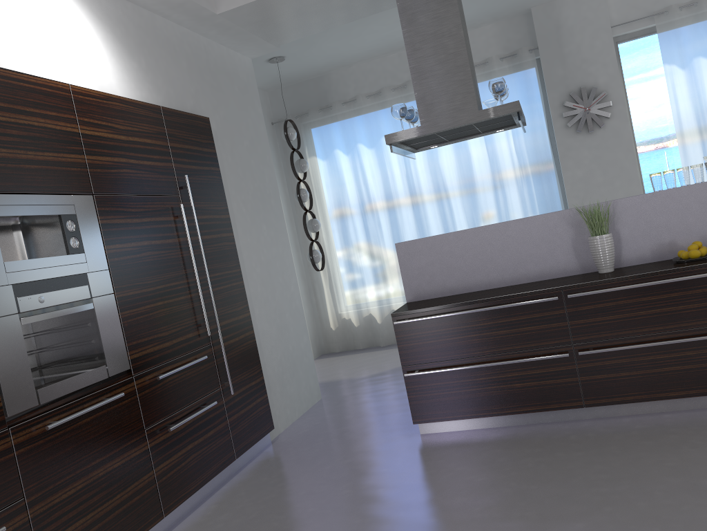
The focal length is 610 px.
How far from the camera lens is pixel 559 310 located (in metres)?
3.75

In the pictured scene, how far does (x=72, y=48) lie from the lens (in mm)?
3424

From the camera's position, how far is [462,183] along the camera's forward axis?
23.6ft

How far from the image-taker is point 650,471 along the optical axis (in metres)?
2.96

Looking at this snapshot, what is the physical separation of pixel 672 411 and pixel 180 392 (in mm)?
2950

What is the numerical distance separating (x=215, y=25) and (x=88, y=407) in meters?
3.07

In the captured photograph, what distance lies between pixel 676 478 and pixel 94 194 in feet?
10.6

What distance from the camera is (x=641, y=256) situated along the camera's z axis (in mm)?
4013

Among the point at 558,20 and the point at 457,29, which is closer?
the point at 457,29

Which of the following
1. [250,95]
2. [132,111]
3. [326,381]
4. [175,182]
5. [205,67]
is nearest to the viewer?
[132,111]

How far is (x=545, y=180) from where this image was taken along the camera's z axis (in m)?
6.92

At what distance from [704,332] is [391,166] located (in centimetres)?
457

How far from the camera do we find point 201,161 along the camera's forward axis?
437cm

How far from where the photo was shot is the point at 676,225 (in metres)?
3.93

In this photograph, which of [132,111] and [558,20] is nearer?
[132,111]

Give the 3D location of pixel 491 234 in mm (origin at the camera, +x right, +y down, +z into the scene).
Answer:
(971, -220, 4296)

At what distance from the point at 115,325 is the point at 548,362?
101 inches

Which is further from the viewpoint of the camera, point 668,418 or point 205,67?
point 205,67

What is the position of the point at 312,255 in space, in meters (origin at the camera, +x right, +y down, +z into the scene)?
(-0.45, -0.11, 6.64)

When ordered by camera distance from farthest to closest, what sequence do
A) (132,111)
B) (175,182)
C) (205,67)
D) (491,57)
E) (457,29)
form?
(491,57)
(205,67)
(457,29)
(175,182)
(132,111)

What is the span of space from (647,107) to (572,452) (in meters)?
4.80

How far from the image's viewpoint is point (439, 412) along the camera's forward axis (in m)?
4.05

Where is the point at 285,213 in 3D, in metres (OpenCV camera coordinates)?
(-0.87, -0.66, 7.81)
